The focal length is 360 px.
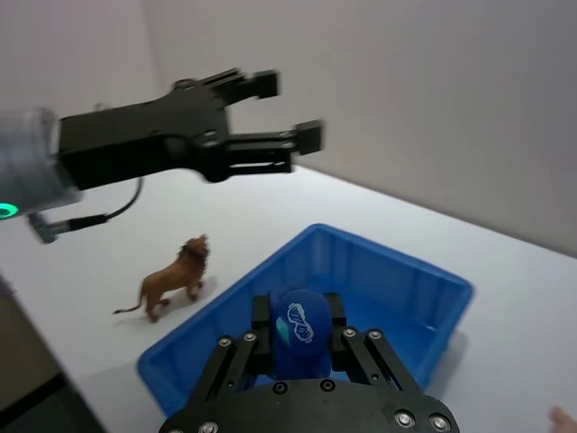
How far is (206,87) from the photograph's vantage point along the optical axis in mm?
245

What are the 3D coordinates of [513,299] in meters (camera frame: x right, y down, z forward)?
(0.260, 0.095, 0.405)

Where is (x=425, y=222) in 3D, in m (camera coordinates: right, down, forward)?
(0.209, 0.008, 0.538)

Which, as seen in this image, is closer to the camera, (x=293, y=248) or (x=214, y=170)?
(x=214, y=170)

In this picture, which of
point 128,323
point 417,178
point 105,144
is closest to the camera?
point 105,144

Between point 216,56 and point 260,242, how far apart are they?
0.471 metres

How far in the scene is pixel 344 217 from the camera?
1.823ft

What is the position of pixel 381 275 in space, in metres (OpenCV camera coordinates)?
(0.101, 0.063, 0.379)

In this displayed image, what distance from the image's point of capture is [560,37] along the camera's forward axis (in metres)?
0.389

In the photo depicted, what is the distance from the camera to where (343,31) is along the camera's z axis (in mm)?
551

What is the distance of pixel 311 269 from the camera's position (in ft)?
1.402

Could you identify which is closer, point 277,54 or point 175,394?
point 175,394

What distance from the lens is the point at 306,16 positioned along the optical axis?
58.2 cm

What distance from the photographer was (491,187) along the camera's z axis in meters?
0.503

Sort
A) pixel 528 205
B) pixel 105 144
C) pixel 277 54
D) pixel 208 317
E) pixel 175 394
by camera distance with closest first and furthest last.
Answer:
pixel 105 144
pixel 175 394
pixel 208 317
pixel 528 205
pixel 277 54

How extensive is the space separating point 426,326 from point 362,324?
65 mm

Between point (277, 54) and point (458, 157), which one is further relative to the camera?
point (277, 54)

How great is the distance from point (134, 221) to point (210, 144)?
1.394 feet

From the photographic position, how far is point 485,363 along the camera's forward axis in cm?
33.6

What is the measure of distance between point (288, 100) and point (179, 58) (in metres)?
0.347

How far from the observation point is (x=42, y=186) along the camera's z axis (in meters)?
0.186

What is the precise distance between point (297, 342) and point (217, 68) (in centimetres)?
75.1

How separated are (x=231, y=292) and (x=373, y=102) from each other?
400 millimetres
